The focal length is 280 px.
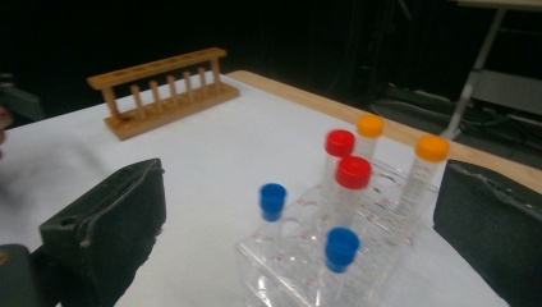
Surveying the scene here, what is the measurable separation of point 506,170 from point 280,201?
39.6cm

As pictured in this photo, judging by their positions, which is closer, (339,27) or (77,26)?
(77,26)

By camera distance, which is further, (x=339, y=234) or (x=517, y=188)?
(x=339, y=234)

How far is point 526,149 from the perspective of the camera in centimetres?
143.6

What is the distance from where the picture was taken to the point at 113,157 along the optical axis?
15.49 inches

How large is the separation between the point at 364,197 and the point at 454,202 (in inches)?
5.80

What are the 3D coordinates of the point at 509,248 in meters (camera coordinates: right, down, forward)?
(0.056, 0.022, 0.065)

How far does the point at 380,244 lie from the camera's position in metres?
0.187

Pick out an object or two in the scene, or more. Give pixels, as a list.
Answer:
- clear rack [307, 269]

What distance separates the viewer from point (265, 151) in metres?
0.401

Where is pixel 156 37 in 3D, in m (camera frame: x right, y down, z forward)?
(-0.438, -0.450, 1.065)

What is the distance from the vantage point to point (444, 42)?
1.758m

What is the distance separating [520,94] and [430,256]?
147.8 cm

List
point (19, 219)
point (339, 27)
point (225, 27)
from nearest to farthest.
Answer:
point (19, 219) < point (225, 27) < point (339, 27)

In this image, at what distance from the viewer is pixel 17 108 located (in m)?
0.294

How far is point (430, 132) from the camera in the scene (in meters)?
1.582

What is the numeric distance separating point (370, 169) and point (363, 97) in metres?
1.726

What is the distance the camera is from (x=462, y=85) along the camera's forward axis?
1.795 metres
